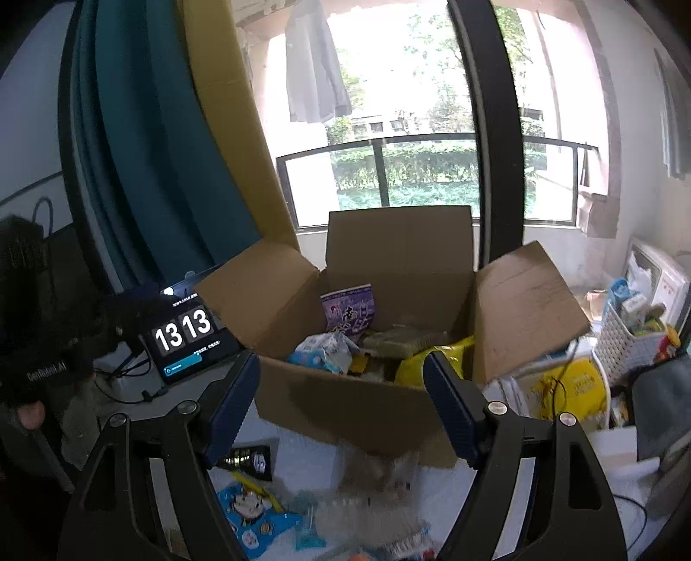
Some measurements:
the spot at (312,252) camera depth (m) ... 2.033
which nearer the spot at (251,191) vs the spot at (292,79) ... spot at (251,191)
front-most of the spot at (543,333), the spot at (314,332) ... spot at (543,333)
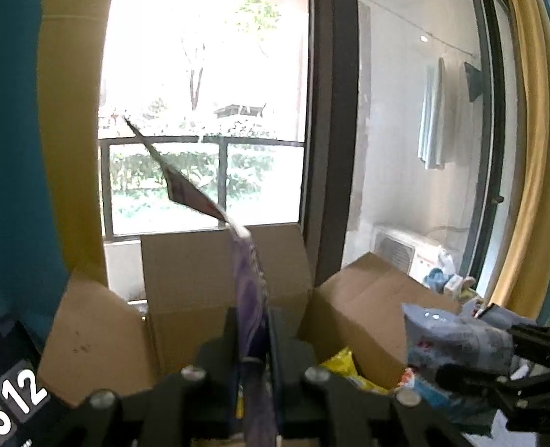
the spot at (296,378) camera depth (m) ... 0.074
which nearer the spot at (193,261) vs the spot at (101,367) ... spot at (101,367)
front-most of the spot at (74,33), the spot at (354,343) ... spot at (74,33)
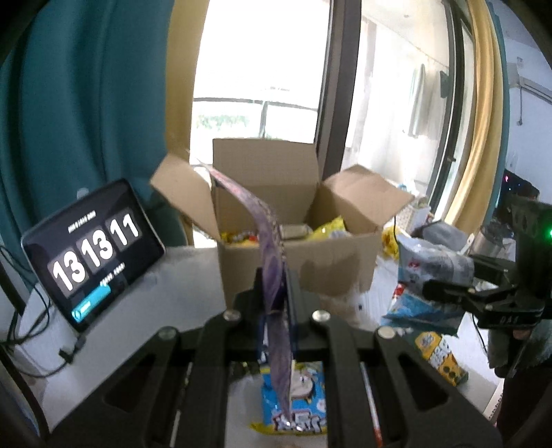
the spot at (121,100) camera depth (m) ... 0.211
which nearer the spot at (216,106) vs the spot at (452,188) ... spot at (452,188)
front-most of the spot at (355,151), the spot at (225,73) ... spot at (225,73)
